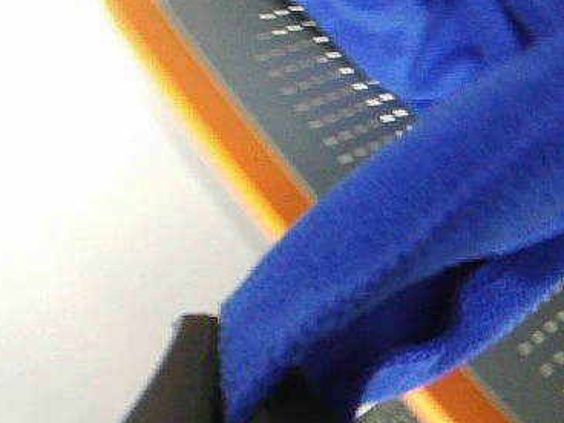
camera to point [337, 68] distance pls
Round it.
Roughly 36 cm from the viewpoint.
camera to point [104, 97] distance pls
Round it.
Roughly 50 cm from the viewpoint.
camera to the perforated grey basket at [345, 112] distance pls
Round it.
Roughly 35 cm from the viewpoint.
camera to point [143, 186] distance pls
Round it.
Roughly 46 cm from the viewpoint.
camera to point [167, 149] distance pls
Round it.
Roughly 49 cm from the viewpoint.
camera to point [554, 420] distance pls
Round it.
Roughly 29 cm from the viewpoint.
